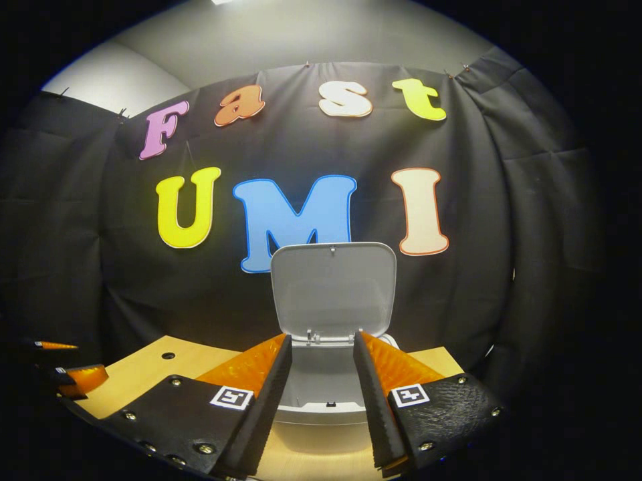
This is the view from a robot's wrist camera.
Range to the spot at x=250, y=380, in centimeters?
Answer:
~8.0 centimeters
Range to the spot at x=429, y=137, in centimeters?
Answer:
~60.6 centimeters
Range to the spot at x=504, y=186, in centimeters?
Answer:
~56.5 centimeters
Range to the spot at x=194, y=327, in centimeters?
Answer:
~62.4 centimeters
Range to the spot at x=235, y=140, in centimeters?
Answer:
~58.5 centimeters
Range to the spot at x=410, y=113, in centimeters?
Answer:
~60.8 centimeters
